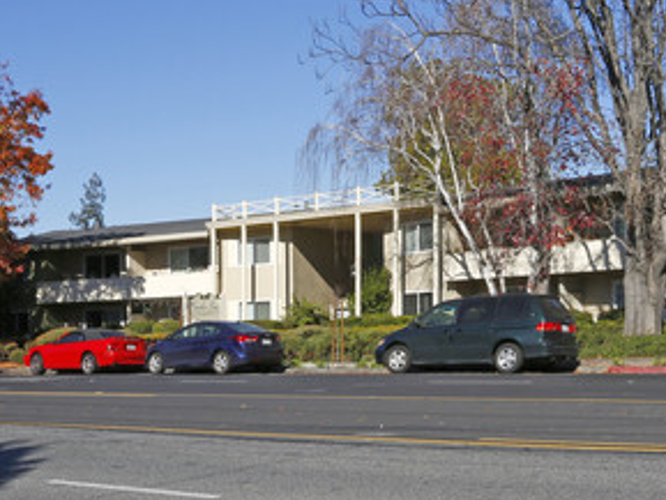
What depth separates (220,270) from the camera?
5007cm

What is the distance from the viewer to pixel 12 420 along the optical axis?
60.0 ft

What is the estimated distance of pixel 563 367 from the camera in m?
25.3

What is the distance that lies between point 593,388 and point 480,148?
16.6m

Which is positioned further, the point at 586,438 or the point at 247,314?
the point at 247,314

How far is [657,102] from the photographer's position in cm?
2746

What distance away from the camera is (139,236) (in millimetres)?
53623

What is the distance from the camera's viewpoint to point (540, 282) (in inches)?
1415

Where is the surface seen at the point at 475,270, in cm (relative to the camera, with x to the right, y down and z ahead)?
(507, 74, 4105)

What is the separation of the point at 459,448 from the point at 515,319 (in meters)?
12.6

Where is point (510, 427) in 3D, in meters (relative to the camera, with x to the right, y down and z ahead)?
(2.13, 2.13, 13.91)

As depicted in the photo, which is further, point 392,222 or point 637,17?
point 392,222

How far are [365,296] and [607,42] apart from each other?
1976cm

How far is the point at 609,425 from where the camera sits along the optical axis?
1348 cm

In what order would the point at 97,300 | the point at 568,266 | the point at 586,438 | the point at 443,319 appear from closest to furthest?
the point at 586,438
the point at 443,319
the point at 568,266
the point at 97,300

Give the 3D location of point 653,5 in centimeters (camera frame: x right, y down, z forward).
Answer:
(760, -581, 2685)

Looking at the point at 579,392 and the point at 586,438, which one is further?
the point at 579,392

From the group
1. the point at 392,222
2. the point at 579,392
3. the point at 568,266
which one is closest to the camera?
the point at 579,392

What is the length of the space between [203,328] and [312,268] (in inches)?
715

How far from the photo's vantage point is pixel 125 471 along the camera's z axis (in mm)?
11976

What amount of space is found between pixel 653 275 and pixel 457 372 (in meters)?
6.11

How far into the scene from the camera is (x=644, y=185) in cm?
2777

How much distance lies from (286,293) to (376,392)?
27.2 metres
